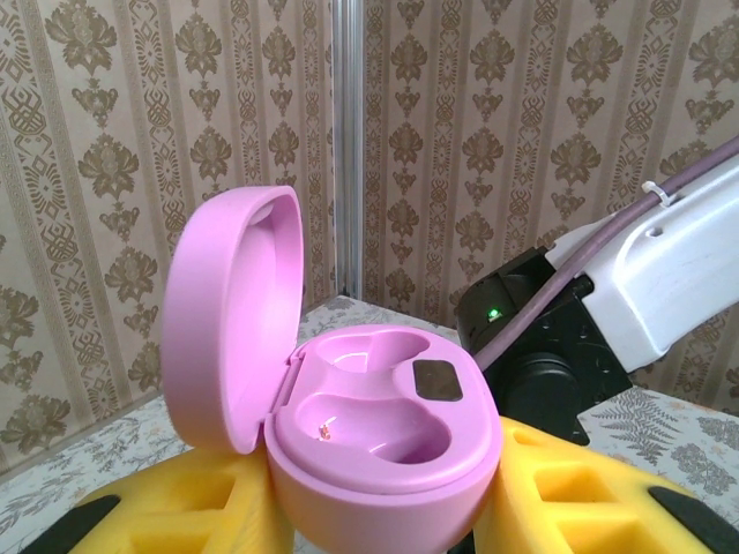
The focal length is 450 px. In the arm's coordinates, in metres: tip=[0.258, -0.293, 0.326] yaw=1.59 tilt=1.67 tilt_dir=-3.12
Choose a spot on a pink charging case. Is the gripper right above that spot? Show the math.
Pink charging case: at (381, 427)
Spot straight below the gripper: (382, 442)
Gap right in the picture ~ 0.000 m
Gap up in the picture ~ -0.012 m, ignoring height (the point only appears above the landing spot because of the viewpoint)
Picture right, in the arm's axes = (cos(yaw), sin(yaw)) = (cos(1.59), sin(1.59)) = (-0.019, 1.000)
Picture up, in the arm's axes = (-sin(yaw), cos(yaw)) = (-1.000, -0.019)
Move = gap right * picture right + gap up * picture up = 0.000 * (-0.019, 1.000) + (-0.012) * (-1.000, -0.019) = (0.012, 0.000) m
Target = tip + move = (0.258, -0.293) + (0.012, 0.000) = (0.270, -0.293) m
Length of the move = sqrt(0.012**2 + 0.000**2) = 0.012 m
Lined up (within 0.02 m)? 0.012 < 0.02, so yes
